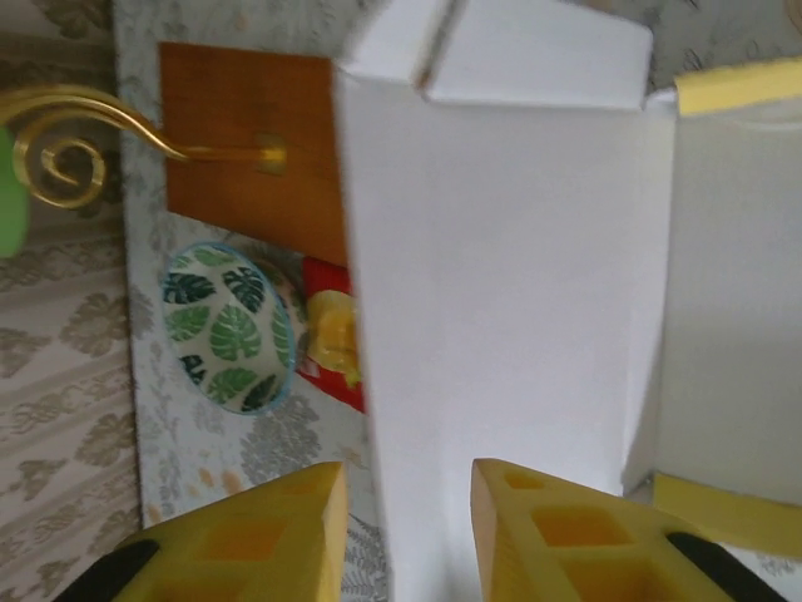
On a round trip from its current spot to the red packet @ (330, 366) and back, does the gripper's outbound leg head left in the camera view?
yes
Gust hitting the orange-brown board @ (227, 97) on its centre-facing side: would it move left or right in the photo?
left
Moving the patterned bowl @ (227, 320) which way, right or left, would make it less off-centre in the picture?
right
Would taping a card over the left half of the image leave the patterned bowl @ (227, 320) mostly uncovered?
no
